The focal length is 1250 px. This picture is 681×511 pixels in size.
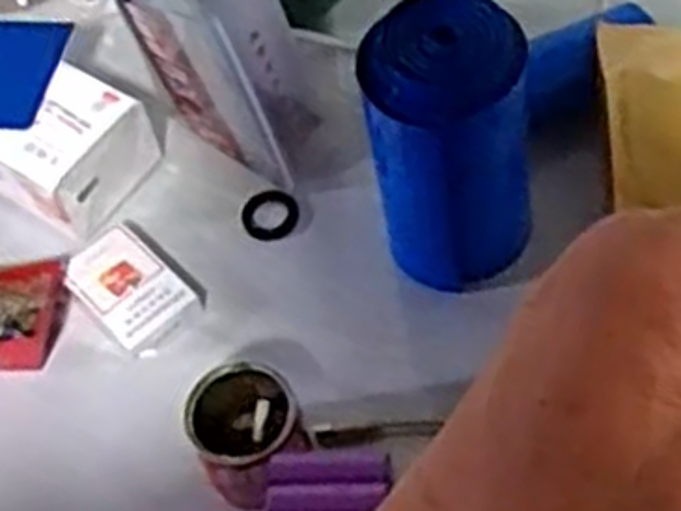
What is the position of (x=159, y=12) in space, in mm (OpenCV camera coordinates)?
(-113, -153, 789)

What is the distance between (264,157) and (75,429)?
0.212 metres

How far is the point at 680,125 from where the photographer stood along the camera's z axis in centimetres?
81.0

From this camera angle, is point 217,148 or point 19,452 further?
point 217,148

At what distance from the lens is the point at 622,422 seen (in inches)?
8.82

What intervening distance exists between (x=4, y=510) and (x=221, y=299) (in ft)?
0.623

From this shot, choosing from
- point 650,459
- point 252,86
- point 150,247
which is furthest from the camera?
point 150,247

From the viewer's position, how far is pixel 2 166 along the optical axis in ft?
2.817

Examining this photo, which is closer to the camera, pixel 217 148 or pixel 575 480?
pixel 575 480

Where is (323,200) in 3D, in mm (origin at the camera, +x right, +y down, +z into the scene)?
(-12, -39, 882)

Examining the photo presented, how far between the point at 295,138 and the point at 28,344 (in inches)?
8.78

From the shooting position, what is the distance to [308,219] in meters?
0.881

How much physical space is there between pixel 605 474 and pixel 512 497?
0.058ft

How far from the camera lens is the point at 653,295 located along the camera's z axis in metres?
0.229

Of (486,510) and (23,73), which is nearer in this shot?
(486,510)

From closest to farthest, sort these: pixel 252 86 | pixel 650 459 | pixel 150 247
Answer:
pixel 650 459, pixel 252 86, pixel 150 247

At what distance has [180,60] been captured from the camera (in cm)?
82.6

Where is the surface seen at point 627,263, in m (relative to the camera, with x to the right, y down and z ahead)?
(0.054, 0.002, 0.234)

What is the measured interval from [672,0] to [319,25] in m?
0.269

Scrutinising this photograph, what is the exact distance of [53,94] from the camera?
855 millimetres

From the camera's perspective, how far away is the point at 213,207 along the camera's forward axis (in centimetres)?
89.2

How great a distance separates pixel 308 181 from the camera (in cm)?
87.4

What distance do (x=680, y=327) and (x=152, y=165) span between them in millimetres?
701
